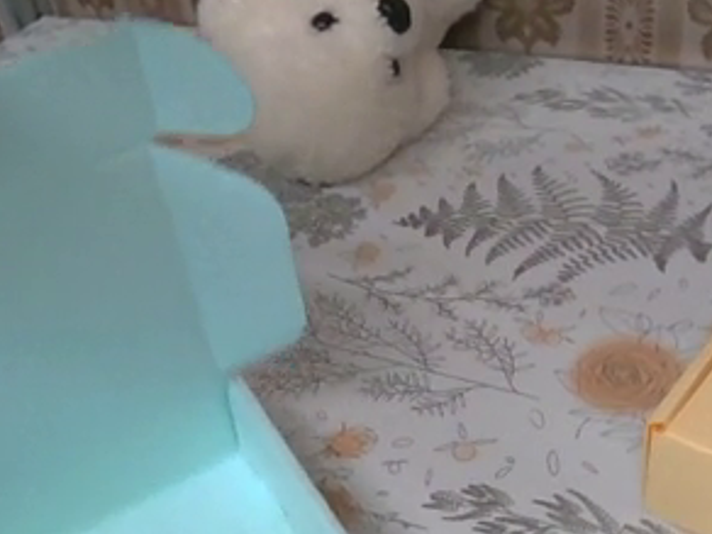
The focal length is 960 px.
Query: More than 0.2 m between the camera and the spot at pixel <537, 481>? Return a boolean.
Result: true
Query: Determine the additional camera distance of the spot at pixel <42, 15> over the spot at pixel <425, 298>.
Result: 0.459 m
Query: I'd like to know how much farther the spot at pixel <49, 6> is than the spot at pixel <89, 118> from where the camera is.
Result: 0.655 m
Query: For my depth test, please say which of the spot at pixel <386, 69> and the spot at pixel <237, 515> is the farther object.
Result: the spot at pixel <386, 69>
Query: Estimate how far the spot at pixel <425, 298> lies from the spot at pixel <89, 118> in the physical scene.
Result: 0.231 m
